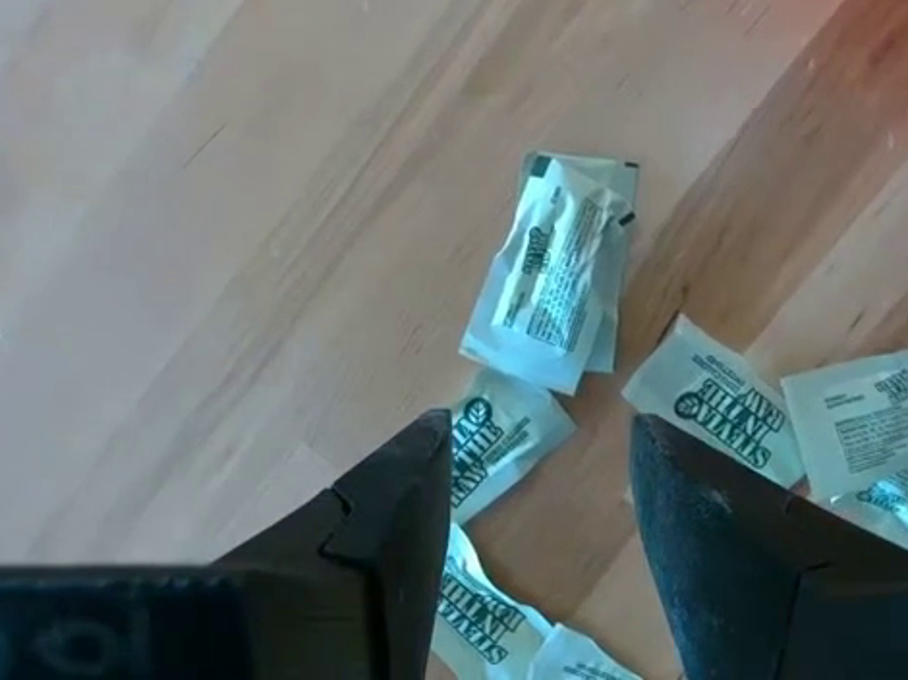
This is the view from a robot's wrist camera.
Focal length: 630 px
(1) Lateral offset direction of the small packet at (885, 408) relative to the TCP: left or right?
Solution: Right.
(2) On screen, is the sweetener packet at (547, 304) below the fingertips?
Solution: No.
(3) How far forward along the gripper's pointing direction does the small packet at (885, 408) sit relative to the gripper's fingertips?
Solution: 6.3 cm.
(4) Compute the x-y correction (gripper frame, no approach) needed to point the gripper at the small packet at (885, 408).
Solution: 10.1 cm right, 2.4 cm down.
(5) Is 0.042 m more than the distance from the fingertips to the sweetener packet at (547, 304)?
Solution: No.
